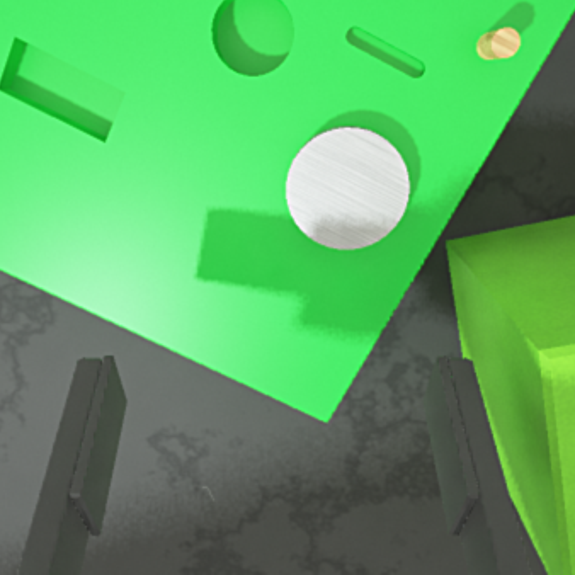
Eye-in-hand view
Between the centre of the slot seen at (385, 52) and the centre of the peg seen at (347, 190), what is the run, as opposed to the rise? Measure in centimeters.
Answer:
3.1
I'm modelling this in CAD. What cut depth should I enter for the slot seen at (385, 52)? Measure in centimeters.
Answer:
0.4
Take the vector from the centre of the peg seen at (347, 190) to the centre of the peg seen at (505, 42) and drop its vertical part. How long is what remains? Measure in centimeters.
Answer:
4.4
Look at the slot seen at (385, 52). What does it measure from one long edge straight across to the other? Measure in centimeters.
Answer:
0.4
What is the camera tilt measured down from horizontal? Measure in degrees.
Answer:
71
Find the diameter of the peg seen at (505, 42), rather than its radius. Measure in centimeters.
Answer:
0.6
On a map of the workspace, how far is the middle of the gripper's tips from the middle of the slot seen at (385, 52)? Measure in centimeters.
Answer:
6.8
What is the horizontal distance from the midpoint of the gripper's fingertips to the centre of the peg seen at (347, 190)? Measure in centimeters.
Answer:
3.6
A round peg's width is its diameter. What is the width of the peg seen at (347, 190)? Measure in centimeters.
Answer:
2.8
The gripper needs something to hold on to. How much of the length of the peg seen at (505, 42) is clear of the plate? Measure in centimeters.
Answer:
1.1
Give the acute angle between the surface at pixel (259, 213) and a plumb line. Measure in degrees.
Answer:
90
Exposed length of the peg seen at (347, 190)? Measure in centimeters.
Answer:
0.7
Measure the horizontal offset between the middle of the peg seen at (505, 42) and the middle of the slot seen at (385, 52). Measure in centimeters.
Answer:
2.3
